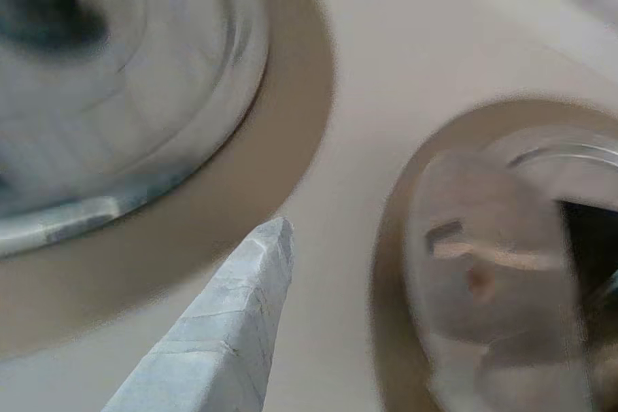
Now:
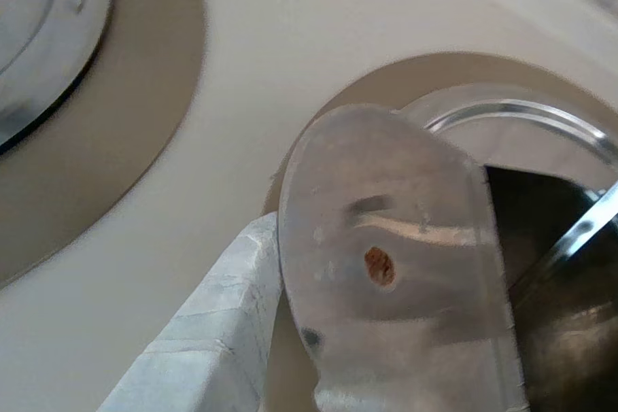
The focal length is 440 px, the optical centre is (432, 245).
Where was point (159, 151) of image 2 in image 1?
[297, 181]
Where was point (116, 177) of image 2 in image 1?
[267, 201]
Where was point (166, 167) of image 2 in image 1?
[302, 194]
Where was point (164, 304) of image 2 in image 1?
[301, 305]
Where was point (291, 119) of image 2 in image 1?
[397, 157]
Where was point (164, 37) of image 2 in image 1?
[301, 88]
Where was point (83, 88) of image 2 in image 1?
[244, 130]
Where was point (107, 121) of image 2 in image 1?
[260, 156]
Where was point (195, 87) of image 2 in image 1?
[324, 129]
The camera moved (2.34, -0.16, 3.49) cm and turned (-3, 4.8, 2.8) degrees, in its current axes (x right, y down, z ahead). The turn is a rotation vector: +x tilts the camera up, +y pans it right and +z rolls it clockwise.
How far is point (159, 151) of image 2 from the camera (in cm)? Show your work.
Same point in image 1: (297, 181)
Lens distortion: small
Without the rotation = (297, 181) rotated by (3, -4.8, -2.8) degrees = (250, 163)
Disparity in x = 250 - 159 = 91 px
Pixels from centre = 250 - 432 = -182 px
Depth = (focal length × move right - pixels from centre × move ahead) / disparity = (440 × 2.34 - (-182) × 3.49) / 91 = (1029.6 - (-635.18)) / 91 = 1664.78 / 91 = 18.3 cm
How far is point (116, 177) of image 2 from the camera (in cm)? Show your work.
Same point in image 1: (267, 201)
Lens distortion: small
Without the rotation = (267, 201) rotated by (3, -4.8, -2.8) degrees = (220, 185)
Disparity in x = 220 - 116 = 104 px
Pixels from centre = 220 - 432 = -212 px
Depth = (focal length × move right - pixels from centre × move ahead) / disparity = (440 × 2.34 - (-212) × 3.49) / 104 = (1029.6 - (-739.88)) / 104 = 1769.48 / 104 = 17.0 cm
